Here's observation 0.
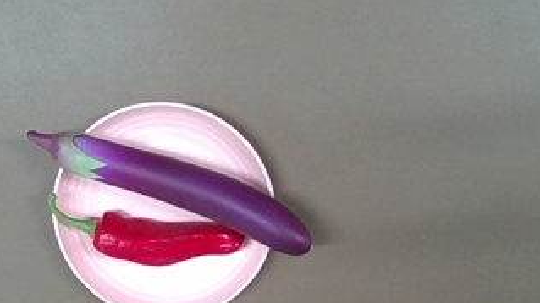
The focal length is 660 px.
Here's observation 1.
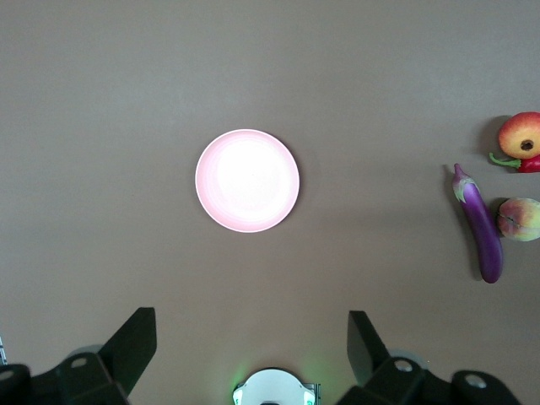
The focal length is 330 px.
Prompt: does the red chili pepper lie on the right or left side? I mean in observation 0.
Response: left

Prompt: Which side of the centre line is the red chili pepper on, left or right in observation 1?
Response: right

